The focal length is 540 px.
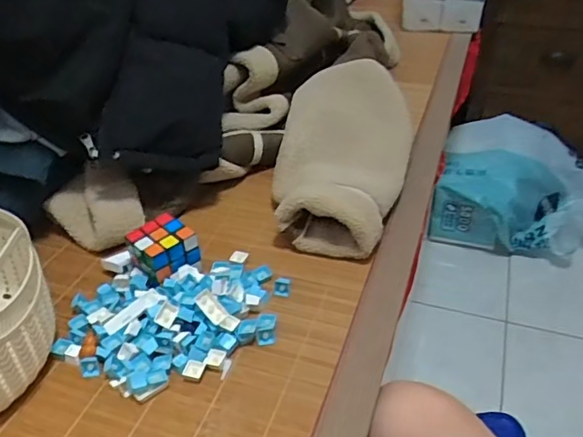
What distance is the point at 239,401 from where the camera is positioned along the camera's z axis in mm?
509

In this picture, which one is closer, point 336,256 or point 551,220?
point 336,256

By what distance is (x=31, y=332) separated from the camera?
1.645 feet

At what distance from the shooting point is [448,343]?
1.13 m

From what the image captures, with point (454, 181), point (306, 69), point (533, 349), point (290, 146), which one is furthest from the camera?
point (454, 181)

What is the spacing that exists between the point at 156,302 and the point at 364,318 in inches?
8.95

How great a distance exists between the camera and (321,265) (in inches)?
25.79

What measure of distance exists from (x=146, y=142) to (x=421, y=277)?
80.7 centimetres

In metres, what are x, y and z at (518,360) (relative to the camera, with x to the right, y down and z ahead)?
(0.471, 0.295, 1.105)

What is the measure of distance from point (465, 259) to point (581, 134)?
1.679 ft

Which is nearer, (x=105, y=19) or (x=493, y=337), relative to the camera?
(x=105, y=19)

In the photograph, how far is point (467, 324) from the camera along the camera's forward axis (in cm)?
117.5

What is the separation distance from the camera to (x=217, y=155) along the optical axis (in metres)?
0.74

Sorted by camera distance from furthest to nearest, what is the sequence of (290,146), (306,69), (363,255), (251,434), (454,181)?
(454,181), (306,69), (290,146), (363,255), (251,434)

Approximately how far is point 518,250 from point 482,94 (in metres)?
0.43

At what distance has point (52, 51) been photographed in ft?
2.08

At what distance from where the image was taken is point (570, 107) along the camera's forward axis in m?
1.43

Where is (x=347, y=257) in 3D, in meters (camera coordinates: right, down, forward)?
(0.069, 0.048, 0.651)

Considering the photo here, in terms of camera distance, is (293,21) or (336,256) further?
(293,21)

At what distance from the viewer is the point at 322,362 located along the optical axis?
0.54 m

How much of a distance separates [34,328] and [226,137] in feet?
1.34

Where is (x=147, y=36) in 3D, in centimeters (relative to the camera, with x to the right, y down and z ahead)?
(-19.1, -24.2, 72.1)

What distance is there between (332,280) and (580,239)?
988mm
